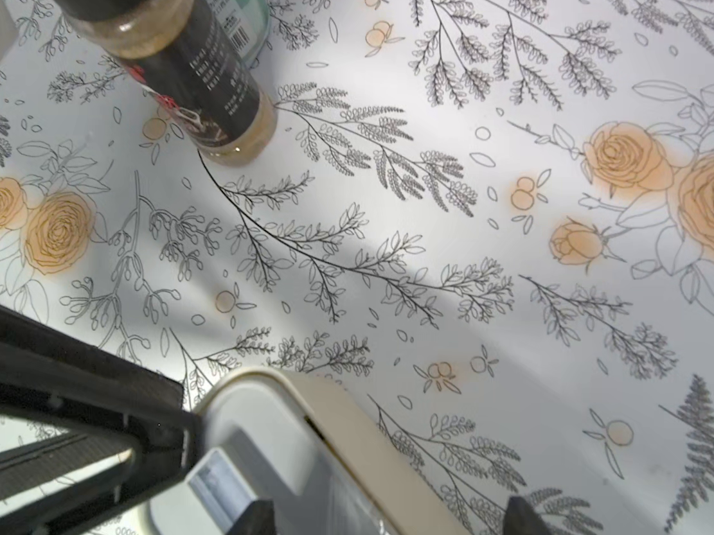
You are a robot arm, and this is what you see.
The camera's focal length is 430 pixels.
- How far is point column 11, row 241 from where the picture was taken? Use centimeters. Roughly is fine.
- Maybe 22cm.
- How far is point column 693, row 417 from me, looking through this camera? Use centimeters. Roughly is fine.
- Close to 14cm.
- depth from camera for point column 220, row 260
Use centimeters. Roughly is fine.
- Somewhere near 19cm.
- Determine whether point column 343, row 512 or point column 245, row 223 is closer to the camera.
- That would be point column 343, row 512.
